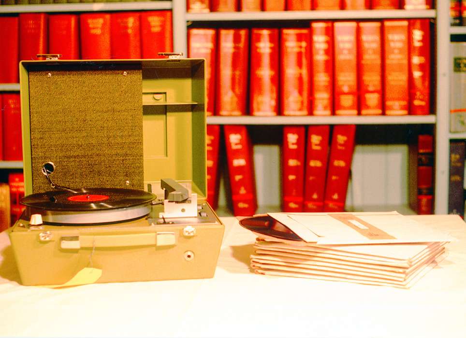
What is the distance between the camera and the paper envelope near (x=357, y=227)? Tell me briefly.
157cm from the camera.
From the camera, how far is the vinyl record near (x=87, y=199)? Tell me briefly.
It's roughly 155cm from the lens.
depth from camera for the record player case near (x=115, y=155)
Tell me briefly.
Roughly 172cm.
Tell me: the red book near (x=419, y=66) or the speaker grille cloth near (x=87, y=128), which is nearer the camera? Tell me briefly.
Looks like the speaker grille cloth.
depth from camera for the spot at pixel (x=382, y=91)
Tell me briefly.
The camera is 240cm from the spot at pixel (x=382, y=91).
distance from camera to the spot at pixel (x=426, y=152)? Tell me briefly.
Roughly 250cm from the viewpoint.
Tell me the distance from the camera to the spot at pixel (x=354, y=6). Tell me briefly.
Depth: 240cm.
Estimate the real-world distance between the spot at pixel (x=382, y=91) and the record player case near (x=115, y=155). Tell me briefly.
They're about 103cm apart.
